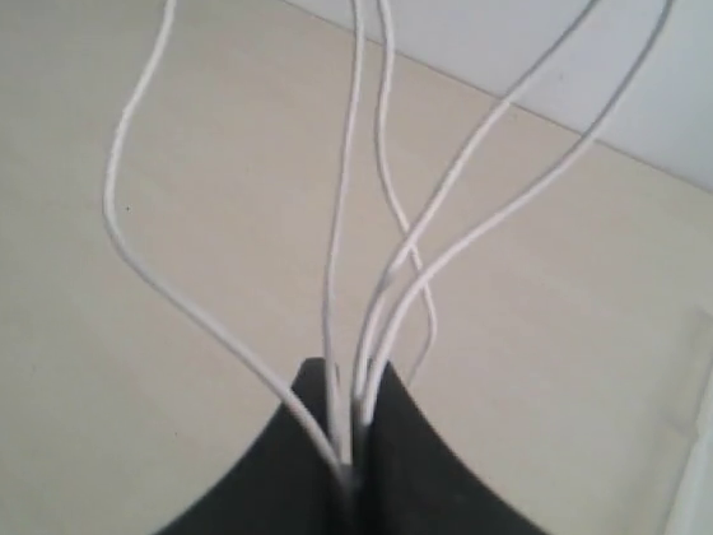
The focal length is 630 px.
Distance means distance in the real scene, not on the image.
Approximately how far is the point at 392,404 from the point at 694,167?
51.7 cm

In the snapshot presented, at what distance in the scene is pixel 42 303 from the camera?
448 mm

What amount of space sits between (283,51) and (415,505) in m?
0.646

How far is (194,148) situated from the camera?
0.557 meters

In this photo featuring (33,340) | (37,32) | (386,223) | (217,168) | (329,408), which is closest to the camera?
(329,408)

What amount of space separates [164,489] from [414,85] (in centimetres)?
43.3

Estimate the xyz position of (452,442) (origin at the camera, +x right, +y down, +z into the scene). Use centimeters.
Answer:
(5.8, 10.5, 38.7)

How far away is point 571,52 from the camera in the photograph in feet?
1.743

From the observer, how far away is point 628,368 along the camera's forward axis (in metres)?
0.421

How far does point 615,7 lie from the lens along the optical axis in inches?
18.98

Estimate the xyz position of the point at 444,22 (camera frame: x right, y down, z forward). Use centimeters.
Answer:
(8.5, -23.6, 59.4)

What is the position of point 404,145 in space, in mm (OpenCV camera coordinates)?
(43, -110, 563)

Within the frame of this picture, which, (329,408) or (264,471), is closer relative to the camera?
(264,471)

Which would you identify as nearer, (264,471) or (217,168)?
(264,471)

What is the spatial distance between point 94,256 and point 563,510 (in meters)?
0.362

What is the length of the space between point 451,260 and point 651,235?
15.9 centimetres

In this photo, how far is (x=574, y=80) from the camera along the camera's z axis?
21.47 inches

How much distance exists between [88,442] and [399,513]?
362 millimetres

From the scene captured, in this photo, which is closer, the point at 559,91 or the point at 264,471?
the point at 264,471

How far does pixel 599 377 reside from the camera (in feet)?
1.366

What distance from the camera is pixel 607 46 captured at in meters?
0.506

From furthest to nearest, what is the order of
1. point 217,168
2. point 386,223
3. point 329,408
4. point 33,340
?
1. point 217,168
2. point 386,223
3. point 33,340
4. point 329,408

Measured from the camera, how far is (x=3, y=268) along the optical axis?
46.7cm
